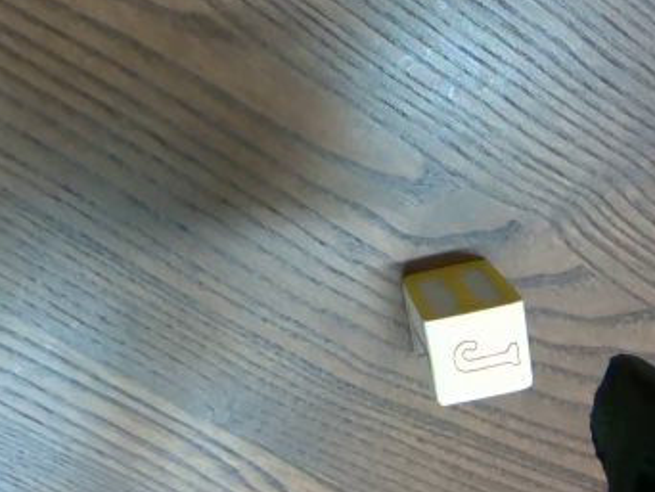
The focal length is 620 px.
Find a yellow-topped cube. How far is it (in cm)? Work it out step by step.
Pixel: (470, 345)
Opposite edges: (455, 253), (481, 398)
Size in pixels = sqrt((481 - 455)^2 + (398 - 253)^2) = 147 px
Real size ≈ 4.6 cm
Depth = focal length * real size / size in pixels = 620 * 4.6 / 147 = 19.4 cm
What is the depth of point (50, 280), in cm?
20.7
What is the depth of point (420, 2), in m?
0.184
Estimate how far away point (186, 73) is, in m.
0.189
